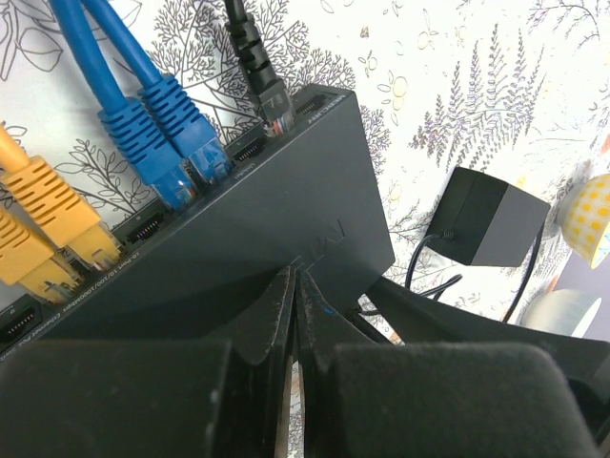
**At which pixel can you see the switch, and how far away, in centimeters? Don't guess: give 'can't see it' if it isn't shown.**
(x=267, y=219), 12.8 cm

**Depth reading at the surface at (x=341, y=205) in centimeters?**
15.1

